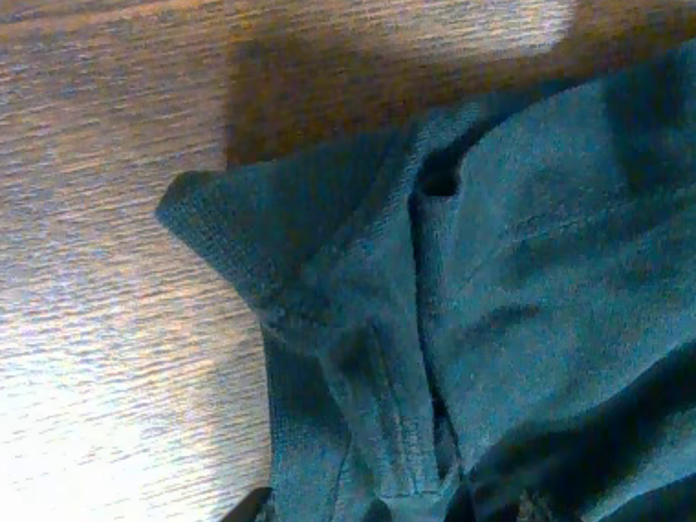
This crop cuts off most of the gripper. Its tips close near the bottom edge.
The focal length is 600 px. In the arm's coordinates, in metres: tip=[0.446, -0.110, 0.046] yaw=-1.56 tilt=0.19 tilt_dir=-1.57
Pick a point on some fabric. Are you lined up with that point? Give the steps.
Fabric: at (612, 288)
Where the gripper would land: (365, 379)
Offset right in the image ≈ 0.060 m
Offset up in the image ≈ 0.014 m
Image right, in the arm's axes = (cos(yaw), sin(yaw)) = (cos(-1.56), sin(-1.56)) = (0.011, -1.000)
Image up, in the arm's axes = (-sin(yaw), cos(yaw)) = (1.000, 0.011)
Move = offset right * image right + offset up * image up = 0.060 * (0.011, -1.000) + 0.014 * (1.000, 0.011) = (0.015, -0.060) m
Target = tip + move = (0.446, -0.110) + (0.015, -0.060) = (0.461, -0.170) m
Distance to move = sqrt(0.015^2 + (-0.060)^2) = 0.062 m
Lined up (within 0.02 m)? 0.062 >= 0.02, so no
